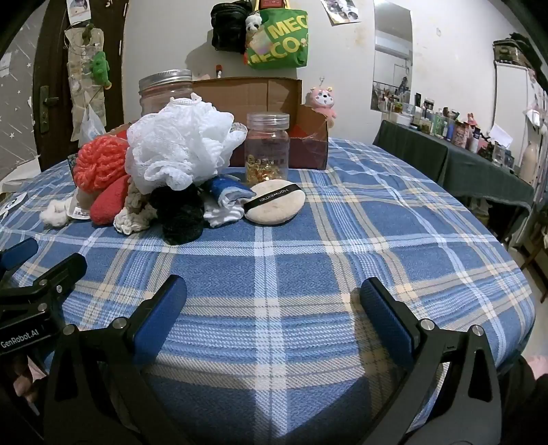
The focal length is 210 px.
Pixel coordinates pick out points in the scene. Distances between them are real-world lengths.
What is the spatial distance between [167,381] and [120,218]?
0.443 feet

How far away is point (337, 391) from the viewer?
0.201ft

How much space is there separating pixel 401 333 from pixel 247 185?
0.188 meters

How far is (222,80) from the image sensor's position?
40.7 centimetres

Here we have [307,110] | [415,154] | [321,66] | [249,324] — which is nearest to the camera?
[249,324]

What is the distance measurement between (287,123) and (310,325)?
0.538 ft

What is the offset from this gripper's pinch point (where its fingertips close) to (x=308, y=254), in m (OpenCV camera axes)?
(0.022, -0.013, 0.005)

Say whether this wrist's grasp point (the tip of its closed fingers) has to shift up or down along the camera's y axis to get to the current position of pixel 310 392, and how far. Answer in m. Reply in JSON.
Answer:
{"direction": "down", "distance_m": 0.033}

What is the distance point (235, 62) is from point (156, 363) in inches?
54.63

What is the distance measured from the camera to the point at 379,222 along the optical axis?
0.165m

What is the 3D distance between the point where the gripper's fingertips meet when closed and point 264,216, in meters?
0.049

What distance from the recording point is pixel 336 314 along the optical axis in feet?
0.315

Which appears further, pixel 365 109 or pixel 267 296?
pixel 365 109

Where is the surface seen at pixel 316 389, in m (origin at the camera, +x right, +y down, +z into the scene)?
(0.018, 0.069, 0.063)

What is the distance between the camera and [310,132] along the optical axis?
33.3cm

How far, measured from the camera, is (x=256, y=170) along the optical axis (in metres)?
0.195

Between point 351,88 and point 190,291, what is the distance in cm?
137.0

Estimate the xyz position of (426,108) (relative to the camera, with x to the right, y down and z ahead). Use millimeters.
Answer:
(883, -626, 844)

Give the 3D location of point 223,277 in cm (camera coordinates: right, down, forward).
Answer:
(-2.8, 3.4, 11.6)

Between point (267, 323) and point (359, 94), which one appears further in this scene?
point (359, 94)

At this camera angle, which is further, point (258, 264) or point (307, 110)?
point (307, 110)

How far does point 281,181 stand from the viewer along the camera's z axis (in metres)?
0.189

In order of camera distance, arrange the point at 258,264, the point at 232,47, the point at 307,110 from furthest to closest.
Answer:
the point at 232,47
the point at 307,110
the point at 258,264

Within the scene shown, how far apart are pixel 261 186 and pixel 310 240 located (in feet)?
0.231

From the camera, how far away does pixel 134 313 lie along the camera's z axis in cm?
6.7

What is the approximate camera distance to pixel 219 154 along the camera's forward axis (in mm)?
125

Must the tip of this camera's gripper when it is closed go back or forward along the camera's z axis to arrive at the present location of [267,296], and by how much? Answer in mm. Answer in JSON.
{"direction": "back", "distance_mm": 23}
